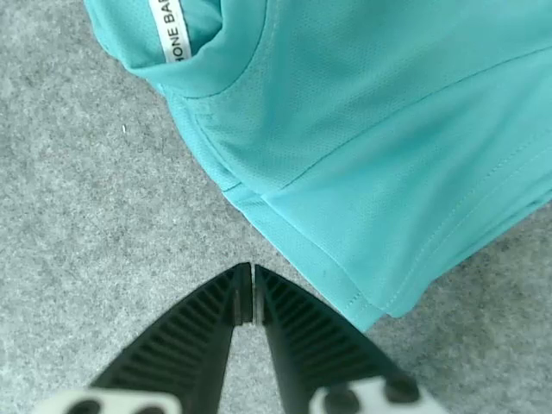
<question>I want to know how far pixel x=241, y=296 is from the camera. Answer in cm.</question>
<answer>12.0 centimetres from the camera.</answer>
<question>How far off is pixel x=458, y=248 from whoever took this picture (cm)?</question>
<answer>About 17.4 centimetres.</answer>
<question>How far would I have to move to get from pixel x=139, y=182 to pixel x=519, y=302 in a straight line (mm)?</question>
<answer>The distance is about 196 millimetres.</answer>
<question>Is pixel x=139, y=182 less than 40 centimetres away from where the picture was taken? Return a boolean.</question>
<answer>True</answer>
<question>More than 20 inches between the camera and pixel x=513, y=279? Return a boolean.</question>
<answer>False</answer>
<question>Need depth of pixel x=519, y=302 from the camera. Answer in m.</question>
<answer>Roughly 0.196 metres from the viewpoint.</answer>
